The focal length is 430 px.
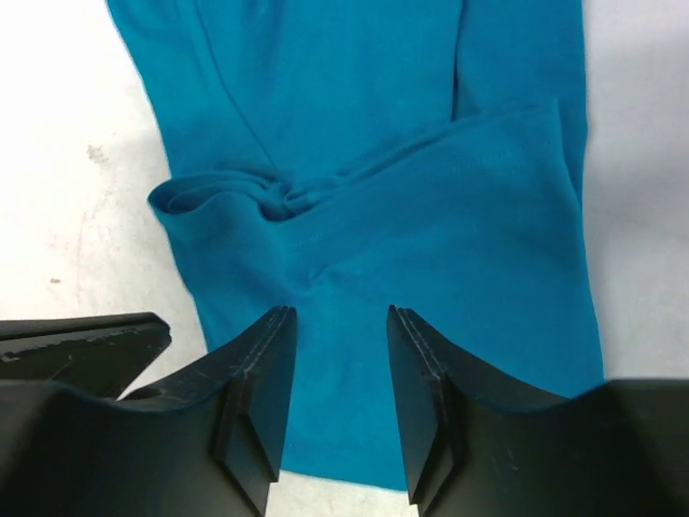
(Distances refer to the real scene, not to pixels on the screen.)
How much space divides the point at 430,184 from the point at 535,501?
158 millimetres

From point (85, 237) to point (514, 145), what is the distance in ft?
0.978

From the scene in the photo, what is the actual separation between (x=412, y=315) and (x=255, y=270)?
135mm

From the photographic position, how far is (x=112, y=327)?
6.99 inches

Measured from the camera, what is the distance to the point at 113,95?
26.2 centimetres

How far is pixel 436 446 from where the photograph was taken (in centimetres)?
7.6

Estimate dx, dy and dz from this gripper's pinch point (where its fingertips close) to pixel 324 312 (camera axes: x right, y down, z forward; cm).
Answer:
(-0.7, 1.2, 8.8)

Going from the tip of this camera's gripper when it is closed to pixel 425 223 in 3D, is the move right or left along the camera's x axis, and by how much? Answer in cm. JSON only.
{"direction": "right", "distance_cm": 4.2}

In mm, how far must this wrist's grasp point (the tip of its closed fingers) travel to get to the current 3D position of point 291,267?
84

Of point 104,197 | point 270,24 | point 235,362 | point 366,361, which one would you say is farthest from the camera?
point 104,197

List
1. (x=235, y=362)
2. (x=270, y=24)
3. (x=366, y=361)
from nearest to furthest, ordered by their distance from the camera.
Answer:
(x=235, y=362) → (x=270, y=24) → (x=366, y=361)

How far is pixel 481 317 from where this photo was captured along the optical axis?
0.679 feet

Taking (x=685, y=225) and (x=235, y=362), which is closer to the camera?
(x=235, y=362)

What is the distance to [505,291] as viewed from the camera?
0.653ft

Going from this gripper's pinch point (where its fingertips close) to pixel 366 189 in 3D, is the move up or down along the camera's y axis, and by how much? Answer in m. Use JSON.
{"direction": "up", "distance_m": 0.051}

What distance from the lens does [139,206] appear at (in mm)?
282

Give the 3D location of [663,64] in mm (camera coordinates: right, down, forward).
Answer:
(119, -72, 155)

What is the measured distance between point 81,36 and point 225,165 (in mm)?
130

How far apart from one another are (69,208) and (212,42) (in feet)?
0.583

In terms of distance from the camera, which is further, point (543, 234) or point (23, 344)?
point (543, 234)

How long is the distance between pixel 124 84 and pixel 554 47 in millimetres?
236

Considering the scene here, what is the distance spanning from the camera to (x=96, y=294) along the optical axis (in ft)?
1.078

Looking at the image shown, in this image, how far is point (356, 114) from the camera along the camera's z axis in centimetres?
20.3

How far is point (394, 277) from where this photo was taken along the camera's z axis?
8.61 inches

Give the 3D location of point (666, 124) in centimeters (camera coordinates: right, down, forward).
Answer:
(12.4, -5.1, 16.0)

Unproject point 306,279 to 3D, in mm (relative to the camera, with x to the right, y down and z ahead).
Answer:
(-20, 12, 231)
